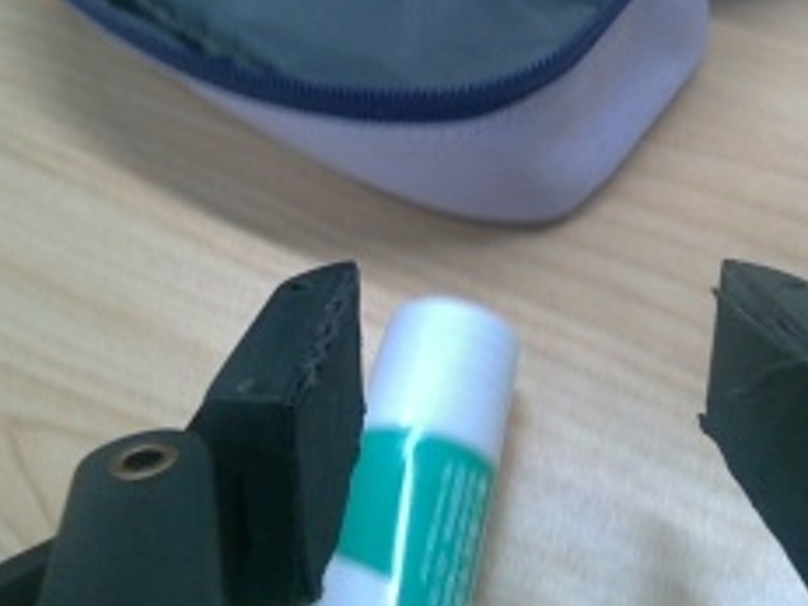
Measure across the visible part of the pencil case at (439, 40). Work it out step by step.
True size ≈ 14.4 cm
Edges: (120, 40), (704, 40)
Size in the image = 704 - 120 = 584 px
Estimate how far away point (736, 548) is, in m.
0.13
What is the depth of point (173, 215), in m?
0.19
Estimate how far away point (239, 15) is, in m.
0.22
